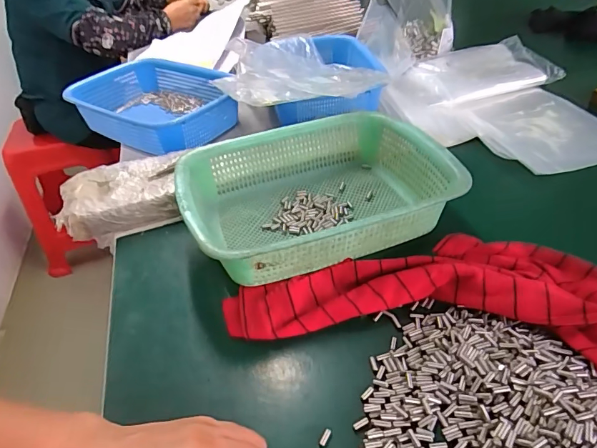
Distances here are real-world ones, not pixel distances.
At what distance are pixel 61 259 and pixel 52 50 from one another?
0.77 meters

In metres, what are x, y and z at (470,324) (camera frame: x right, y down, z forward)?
(0.156, 0.091, 0.381)

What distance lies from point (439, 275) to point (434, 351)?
7.6 centimetres

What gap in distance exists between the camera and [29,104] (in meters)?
1.24

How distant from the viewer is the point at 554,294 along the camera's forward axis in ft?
1.19

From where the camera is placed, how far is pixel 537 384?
321 mm

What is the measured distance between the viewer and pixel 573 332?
0.35 meters

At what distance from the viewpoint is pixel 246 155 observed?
544 millimetres

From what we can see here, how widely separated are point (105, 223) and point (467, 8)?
1472 millimetres

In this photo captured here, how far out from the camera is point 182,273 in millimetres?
472

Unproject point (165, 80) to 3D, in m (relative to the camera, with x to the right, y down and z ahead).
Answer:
(-0.259, -0.280, 0.815)

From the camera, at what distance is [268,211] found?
0.54 meters

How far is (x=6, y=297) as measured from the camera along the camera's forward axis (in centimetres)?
148.1

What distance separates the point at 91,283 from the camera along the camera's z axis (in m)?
1.53

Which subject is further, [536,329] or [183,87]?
[183,87]

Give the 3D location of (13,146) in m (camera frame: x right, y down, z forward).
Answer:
(-0.871, -0.238, 1.275)

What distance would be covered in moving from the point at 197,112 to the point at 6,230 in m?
1.34

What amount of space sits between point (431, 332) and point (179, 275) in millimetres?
274

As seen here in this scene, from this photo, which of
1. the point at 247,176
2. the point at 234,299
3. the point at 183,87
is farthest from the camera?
the point at 183,87

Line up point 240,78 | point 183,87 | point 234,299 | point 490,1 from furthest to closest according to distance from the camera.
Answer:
point 490,1 > point 183,87 > point 240,78 > point 234,299

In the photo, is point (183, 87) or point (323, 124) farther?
point (183, 87)

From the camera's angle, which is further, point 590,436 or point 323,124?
point 323,124

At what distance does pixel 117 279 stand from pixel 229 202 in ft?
0.54
